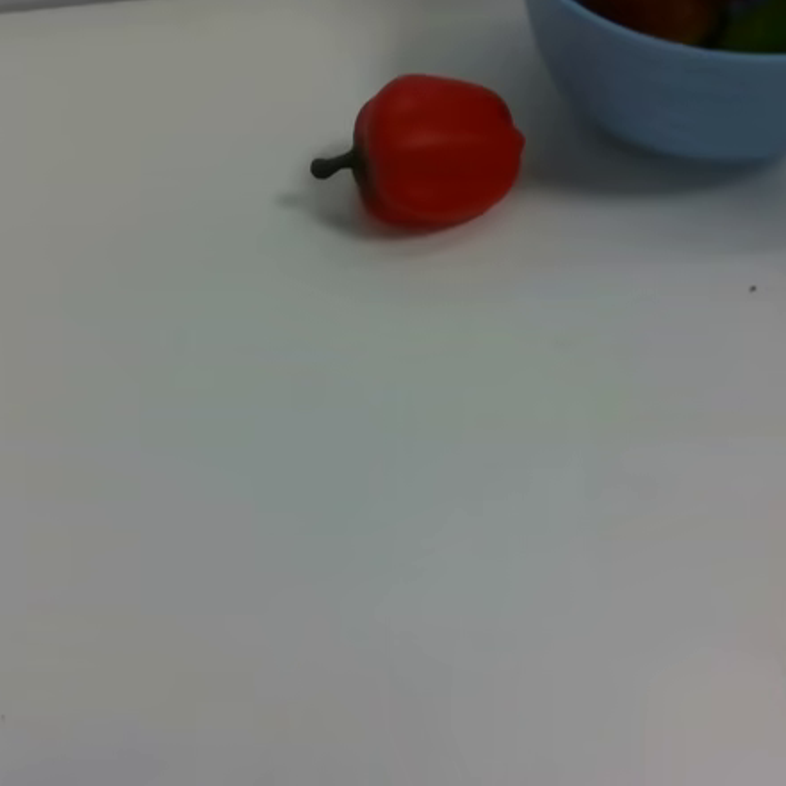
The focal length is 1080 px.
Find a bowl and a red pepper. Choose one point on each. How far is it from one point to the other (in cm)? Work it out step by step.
Bowl: at (672, 98), depth: about 45.2 cm
Red pepper: at (437, 143), depth: about 47.4 cm
Difference across the image: about 9.7 cm
Depth difference = 47.4 - 45.2 = 2.2 cm
Distance = sqrt(difference across the image^2 + depth difference^2) = sqrt(9.7^2 + 2.2^2) = 9.9 cm
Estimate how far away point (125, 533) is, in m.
0.404
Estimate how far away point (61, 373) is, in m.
0.454
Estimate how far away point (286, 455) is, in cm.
42.8
